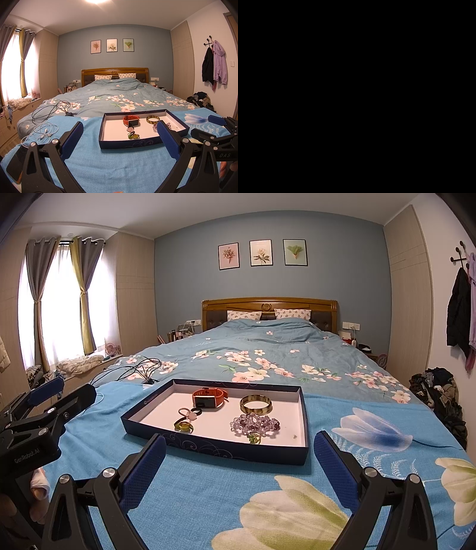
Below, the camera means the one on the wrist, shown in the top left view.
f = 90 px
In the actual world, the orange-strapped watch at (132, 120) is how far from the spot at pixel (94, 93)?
2.8 feet.
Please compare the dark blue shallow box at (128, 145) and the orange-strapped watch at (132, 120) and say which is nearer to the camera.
The dark blue shallow box.
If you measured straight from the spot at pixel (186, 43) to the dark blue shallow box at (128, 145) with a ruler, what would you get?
8.2 feet.
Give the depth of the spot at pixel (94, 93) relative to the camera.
3.6 feet.
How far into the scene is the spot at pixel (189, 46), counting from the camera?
4.8 feet.
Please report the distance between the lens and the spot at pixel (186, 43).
5.0 feet.
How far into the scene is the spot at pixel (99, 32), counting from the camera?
6.9 feet.
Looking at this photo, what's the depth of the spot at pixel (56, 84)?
7.8 feet.
